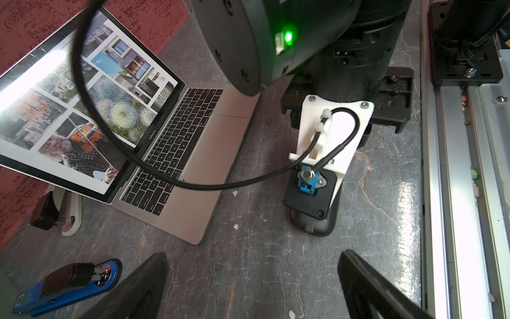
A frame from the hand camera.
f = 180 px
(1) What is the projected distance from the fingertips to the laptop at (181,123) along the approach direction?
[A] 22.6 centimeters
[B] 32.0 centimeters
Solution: B
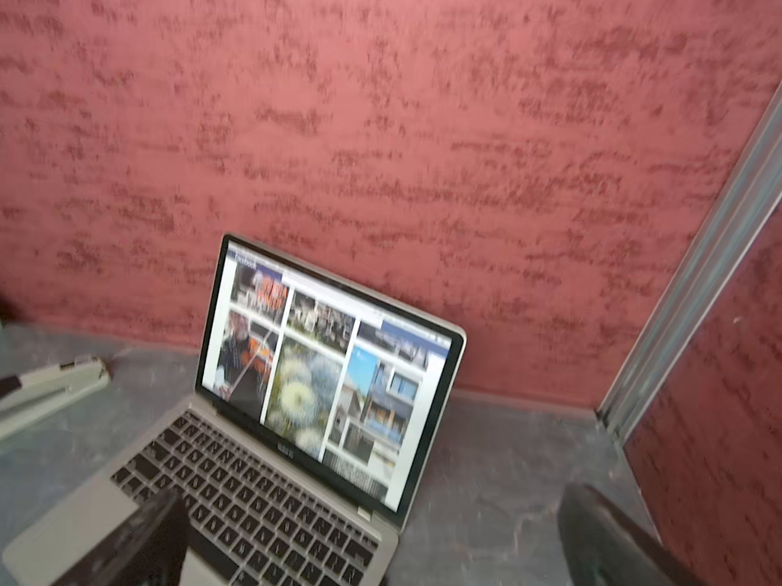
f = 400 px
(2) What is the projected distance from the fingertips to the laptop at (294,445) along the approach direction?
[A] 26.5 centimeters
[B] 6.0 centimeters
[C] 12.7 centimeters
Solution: A
